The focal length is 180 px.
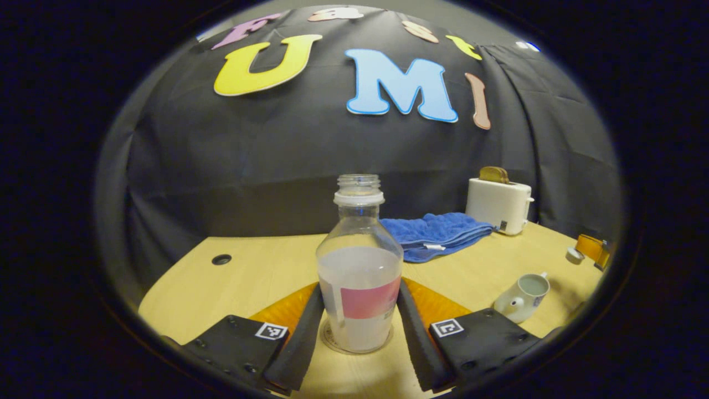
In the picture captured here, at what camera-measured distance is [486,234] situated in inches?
17.15

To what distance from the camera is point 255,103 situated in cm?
37.5

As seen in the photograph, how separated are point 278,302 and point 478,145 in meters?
0.79

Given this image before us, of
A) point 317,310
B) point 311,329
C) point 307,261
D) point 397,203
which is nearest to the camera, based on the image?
point 311,329

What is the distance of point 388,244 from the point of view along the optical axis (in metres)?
0.10

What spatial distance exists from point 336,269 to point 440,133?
0.58m

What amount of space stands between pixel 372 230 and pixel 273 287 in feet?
0.92

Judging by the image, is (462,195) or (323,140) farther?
(462,195)

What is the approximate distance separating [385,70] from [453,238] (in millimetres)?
610

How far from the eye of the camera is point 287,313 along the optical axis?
0.259 feet

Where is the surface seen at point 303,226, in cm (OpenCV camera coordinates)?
(-15.0, 8.0, 49.9)

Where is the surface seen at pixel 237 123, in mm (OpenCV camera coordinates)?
(-338, -257, 379)

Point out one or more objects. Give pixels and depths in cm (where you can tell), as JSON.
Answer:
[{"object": "folded blue towel", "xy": [437, 233], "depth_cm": 42.6}, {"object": "white toaster", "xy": [498, 205], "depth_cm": 43.5}, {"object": "round coaster", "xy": [329, 338]}, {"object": "white teapot", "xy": [524, 299]}]

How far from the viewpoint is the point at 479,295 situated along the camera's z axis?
207mm

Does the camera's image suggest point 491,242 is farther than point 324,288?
Yes

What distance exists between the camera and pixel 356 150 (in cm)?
46.7

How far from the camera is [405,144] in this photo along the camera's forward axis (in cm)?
48.9

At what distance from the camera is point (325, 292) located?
0.10m
